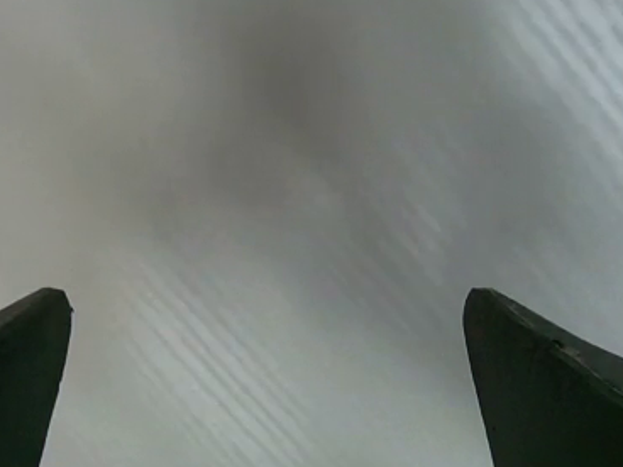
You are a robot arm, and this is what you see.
[request] Find the real distance, not the image one, between pixel (385,114) and pixel (249,202). (Unit: mm)
[reply] ~42 millimeters
[request] Depth to pixel (63,423), please. (Unit: mm)
[reply] ~213 millimeters
[request] Roughly how far is pixel (63,423) from pixel (16,2) in the actual scene in mm?
[reply] ~131 millimeters
[request] What's the distance to pixel (610,283) from the camera position in mm?
[reply] ~163 millimeters
[request] How far does the camera sit from pixel (197,54) in mm?
[reply] ~166 millimeters
[request] At what distance from the camera does pixel (249,202) appear in mm?
[reply] ~175 millimeters
